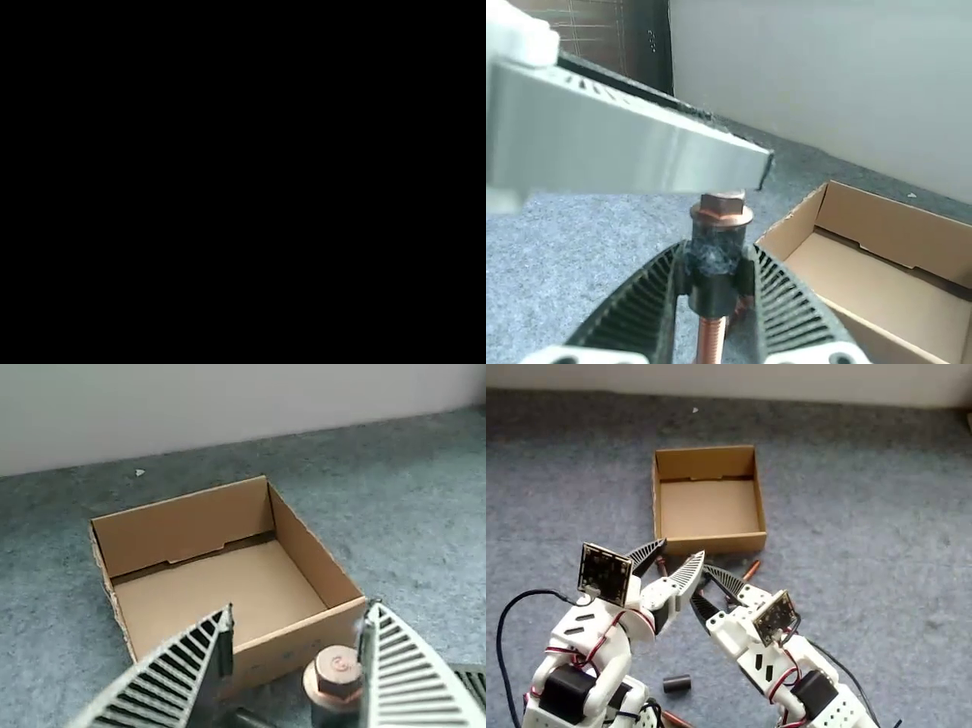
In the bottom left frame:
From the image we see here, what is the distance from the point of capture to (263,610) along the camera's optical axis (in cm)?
33.7

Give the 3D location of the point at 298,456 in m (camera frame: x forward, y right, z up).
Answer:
(0.502, 0.064, 0.103)

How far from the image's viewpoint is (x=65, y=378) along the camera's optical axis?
424 millimetres

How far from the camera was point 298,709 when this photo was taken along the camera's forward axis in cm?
28.2

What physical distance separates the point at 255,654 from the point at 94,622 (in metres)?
0.136

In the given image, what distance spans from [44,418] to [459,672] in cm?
43.5

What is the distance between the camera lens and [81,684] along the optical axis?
0.292m

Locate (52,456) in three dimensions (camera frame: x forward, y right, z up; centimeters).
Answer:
(46.7, -20.0, 9.4)

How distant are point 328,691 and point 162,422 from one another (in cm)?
41.4

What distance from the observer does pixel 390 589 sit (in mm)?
357

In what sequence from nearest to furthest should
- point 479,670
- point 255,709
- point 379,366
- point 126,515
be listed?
point 479,670 < point 255,709 < point 126,515 < point 379,366

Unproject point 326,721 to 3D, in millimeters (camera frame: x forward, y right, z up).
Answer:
(128, 25, -51)

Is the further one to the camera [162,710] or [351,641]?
[351,641]

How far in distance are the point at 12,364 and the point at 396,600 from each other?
0.394 meters

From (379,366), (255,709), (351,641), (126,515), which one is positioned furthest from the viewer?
(379,366)

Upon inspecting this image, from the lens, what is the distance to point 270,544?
39.1 cm

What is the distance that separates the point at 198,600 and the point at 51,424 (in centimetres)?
25.1

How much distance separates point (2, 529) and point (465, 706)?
0.411 meters

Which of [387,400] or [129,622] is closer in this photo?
[129,622]

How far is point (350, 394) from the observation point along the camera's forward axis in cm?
53.5

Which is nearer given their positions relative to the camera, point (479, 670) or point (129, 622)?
point (479, 670)

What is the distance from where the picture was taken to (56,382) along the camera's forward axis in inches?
16.69

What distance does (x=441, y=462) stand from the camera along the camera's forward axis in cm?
50.0
